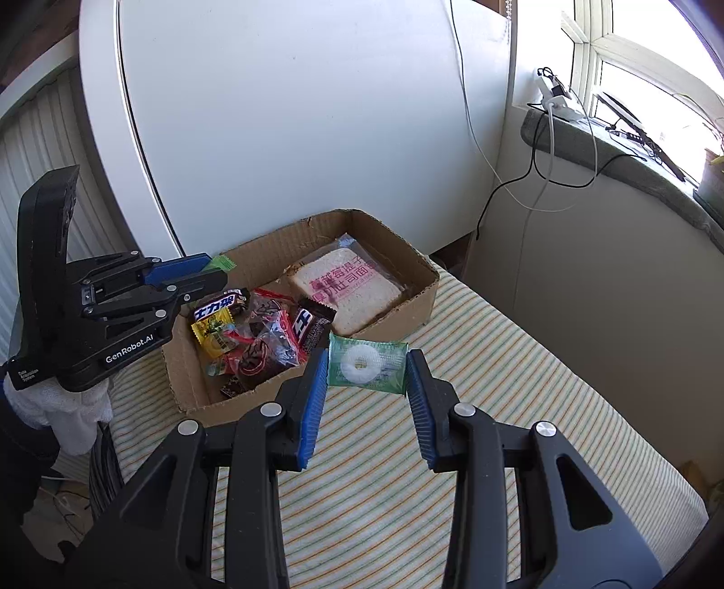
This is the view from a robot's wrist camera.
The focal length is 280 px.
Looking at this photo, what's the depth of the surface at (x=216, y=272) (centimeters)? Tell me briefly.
Seen from the camera, the surface at (x=216, y=272) lies at a depth of 18.5 cm.

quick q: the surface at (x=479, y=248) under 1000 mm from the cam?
Yes

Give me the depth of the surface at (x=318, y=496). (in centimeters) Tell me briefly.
The surface at (x=318, y=496) lies at roughly 17.1 cm from the camera.

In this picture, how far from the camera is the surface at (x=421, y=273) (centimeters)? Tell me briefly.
Relative to the camera, the surface at (x=421, y=273) sits at a depth of 27.5 cm.

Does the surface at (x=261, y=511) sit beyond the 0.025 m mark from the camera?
Yes

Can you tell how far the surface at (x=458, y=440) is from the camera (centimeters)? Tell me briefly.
The camera is separated from the surface at (x=458, y=440) by 6.9 cm.

